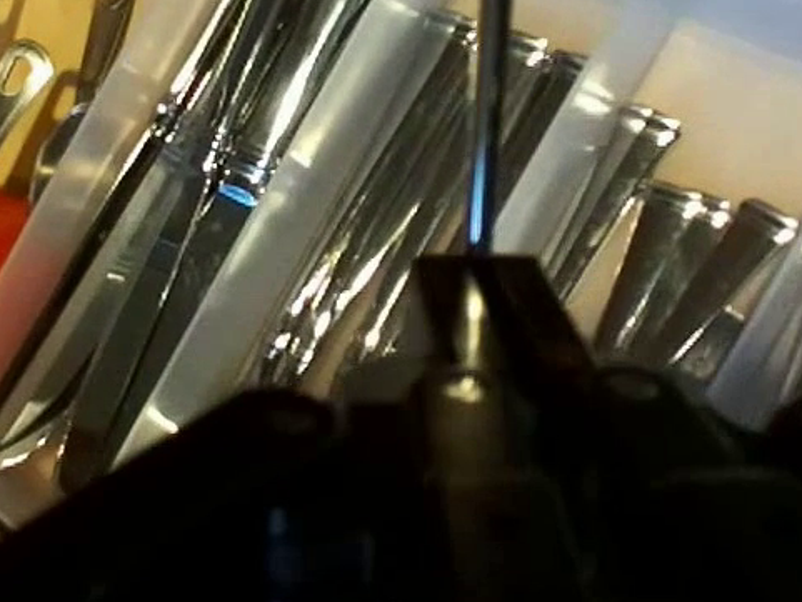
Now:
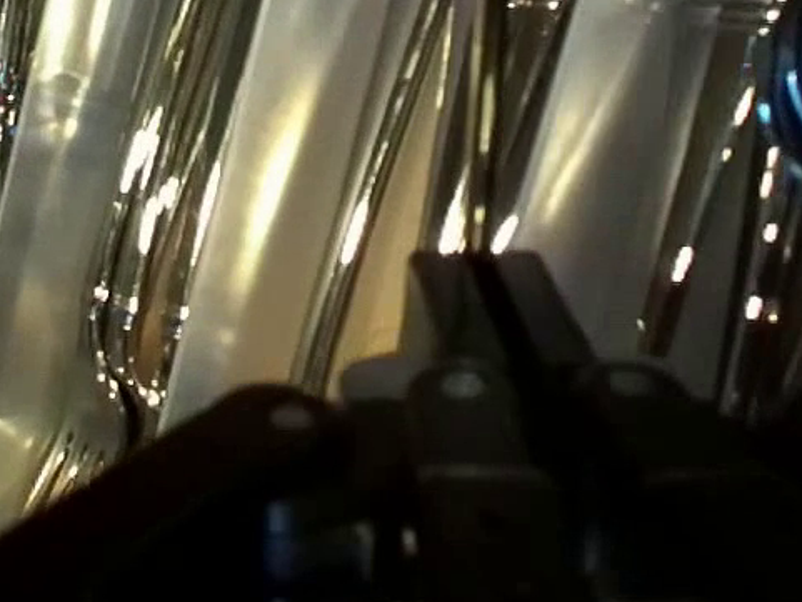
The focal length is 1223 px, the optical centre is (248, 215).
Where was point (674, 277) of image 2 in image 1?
hidden
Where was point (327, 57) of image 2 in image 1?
[529, 211]
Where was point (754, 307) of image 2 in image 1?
out of view
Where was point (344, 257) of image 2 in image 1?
hidden
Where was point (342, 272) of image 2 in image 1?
hidden
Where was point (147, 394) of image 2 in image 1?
hidden
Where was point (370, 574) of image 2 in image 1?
on the gripper
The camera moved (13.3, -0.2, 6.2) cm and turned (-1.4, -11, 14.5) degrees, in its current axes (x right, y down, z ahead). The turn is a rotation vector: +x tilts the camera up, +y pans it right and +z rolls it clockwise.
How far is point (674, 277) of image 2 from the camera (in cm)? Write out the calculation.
Match in image 1: hidden, so can't triangulate
Depth by eye ~ 23.0 cm
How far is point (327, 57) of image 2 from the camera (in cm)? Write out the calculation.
Match in image 1: (529, 211)
Lens distortion: small
Without the rotation = (529, 211) rotated by (1.4, 11, -14.5) degrees = (774, 74)
Disparity in x = 774 - 327 = 447 px
Pixels from centre = 774 - 248 = 526 px
Depth = (focal length * move right - pixels from centre * move ahead) / disparity = (1223 * 13.3 - 526 * 6.2) / 447 = (16265.9 - 3261.2) / 447 = 13004.7 / 447 = 29.1 cm
